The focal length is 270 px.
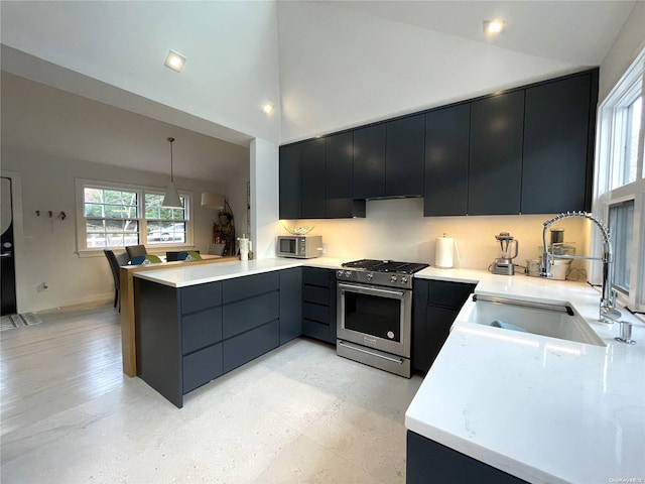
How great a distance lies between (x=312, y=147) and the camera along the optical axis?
3273 mm

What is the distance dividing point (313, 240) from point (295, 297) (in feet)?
2.45

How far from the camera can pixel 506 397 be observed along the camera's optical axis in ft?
2.22

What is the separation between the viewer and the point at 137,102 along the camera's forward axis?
7.38 feet

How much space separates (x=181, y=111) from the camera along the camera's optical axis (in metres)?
2.45

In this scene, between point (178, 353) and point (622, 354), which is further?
point (178, 353)

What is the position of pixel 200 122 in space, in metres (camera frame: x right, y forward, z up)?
(-1.22, 2.71, 1.19)

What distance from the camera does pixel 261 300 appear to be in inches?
101

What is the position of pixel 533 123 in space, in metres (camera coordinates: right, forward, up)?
(1.62, 2.09, 0.91)

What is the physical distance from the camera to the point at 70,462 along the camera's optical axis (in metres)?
1.53

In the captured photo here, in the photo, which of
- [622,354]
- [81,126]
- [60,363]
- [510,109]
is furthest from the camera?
[81,126]

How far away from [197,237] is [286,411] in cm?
509

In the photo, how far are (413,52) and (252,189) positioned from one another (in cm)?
216

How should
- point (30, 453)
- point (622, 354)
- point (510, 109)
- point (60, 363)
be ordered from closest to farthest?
point (622, 354) → point (30, 453) → point (510, 109) → point (60, 363)

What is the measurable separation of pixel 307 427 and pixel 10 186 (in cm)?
521

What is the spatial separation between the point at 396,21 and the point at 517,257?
7.37ft

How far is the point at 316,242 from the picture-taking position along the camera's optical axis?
11.1ft

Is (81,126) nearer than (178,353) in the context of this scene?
No

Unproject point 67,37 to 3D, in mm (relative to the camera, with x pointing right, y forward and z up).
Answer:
(-1632, 1732, 1303)

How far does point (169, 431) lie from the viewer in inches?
69.6

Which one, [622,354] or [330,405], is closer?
[622,354]

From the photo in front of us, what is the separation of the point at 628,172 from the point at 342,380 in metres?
2.47

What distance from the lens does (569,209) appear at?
202 centimetres
